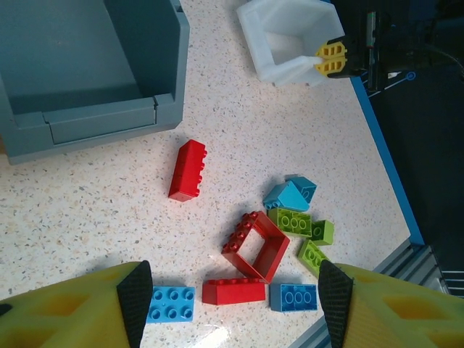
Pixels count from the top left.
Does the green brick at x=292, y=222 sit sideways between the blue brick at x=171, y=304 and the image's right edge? yes
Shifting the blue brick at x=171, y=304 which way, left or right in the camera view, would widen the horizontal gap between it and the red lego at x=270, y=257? left
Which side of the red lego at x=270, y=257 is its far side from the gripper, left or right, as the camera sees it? right
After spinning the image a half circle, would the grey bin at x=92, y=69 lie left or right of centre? right
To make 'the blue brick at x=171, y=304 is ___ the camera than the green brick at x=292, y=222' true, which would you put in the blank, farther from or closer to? closer to
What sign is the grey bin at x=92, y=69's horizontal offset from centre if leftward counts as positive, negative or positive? positive
